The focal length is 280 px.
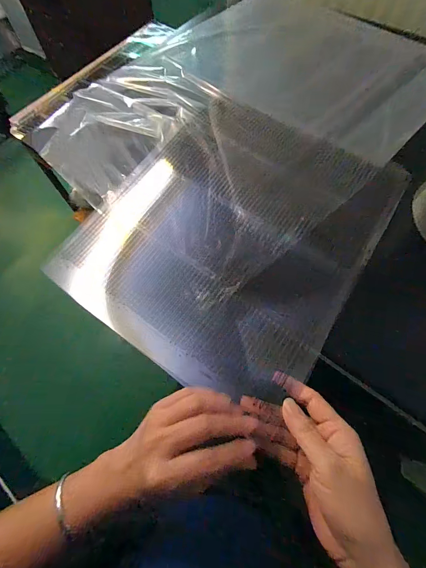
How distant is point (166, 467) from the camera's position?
22.7 centimetres

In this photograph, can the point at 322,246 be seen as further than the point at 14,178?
No

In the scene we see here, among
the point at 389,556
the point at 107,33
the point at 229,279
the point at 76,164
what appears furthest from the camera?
the point at 107,33

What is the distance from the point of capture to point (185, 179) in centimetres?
41.6

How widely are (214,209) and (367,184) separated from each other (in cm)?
23.2

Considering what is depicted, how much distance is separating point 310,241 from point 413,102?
14.55 inches

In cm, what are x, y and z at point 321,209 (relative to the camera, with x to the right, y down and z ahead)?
(15.3, -10.7, 40.1)

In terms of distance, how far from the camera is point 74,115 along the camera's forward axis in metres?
0.455

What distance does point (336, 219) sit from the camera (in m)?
0.395

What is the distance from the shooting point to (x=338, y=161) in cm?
44.1

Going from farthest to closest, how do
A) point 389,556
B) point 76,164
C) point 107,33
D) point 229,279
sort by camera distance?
point 107,33 > point 76,164 > point 229,279 > point 389,556

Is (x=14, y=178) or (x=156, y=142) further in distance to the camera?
(x=14, y=178)

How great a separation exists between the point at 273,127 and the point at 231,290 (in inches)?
11.90

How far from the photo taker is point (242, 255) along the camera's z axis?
375 mm

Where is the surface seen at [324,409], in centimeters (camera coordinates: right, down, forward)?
(10.4, 11.6, 28.3)

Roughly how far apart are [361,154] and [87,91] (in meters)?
0.484

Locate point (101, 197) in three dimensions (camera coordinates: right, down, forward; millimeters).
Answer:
(-168, -132, 415)

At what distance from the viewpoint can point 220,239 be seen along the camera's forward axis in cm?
38.5

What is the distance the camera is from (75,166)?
17.29 inches

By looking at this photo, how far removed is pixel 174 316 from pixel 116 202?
19.6 cm

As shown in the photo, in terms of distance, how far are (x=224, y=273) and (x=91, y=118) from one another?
0.358 metres

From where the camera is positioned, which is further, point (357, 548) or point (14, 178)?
point (14, 178)

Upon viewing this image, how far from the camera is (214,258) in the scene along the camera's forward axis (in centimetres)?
37.7
